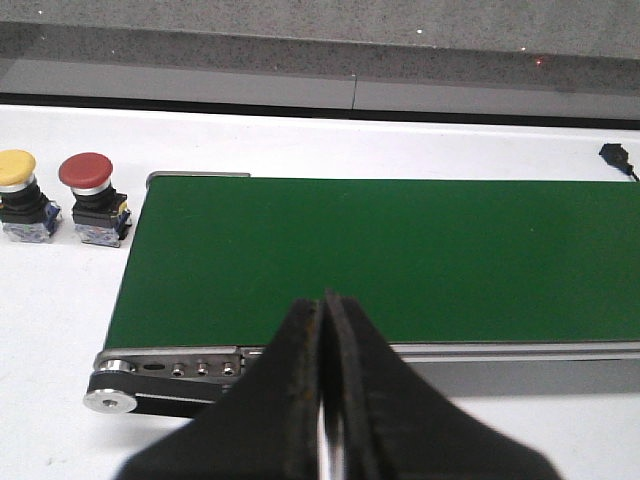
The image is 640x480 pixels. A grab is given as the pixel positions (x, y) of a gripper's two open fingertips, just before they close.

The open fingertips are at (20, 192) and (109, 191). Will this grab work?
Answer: No

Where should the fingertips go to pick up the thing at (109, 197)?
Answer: [[54, 207], [134, 186]]

